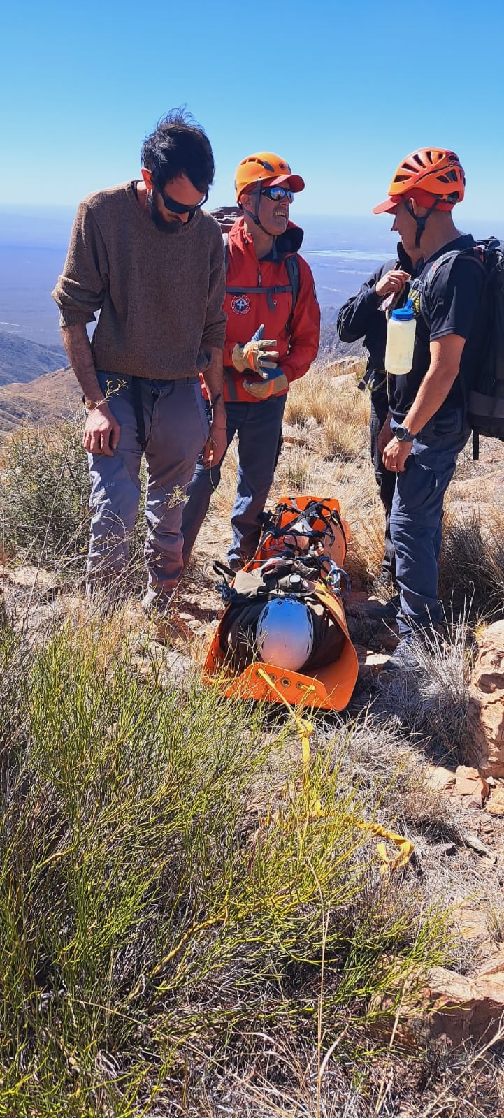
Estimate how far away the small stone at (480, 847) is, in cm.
251.8
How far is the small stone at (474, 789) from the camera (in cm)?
280.1
